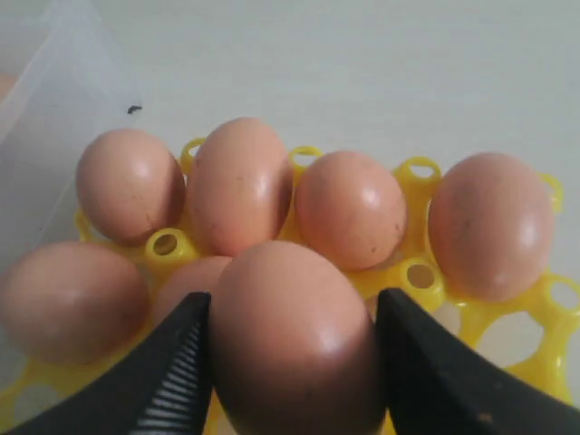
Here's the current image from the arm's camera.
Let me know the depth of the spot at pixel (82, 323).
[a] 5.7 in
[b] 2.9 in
a
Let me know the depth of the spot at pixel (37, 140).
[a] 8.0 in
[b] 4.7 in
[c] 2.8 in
a
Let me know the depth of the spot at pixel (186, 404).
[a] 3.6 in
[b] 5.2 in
a
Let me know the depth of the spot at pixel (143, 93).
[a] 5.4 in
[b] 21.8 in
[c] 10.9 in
c
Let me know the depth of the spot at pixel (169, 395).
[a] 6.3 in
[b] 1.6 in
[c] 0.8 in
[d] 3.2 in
d
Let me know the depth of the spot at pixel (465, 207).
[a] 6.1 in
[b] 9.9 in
a
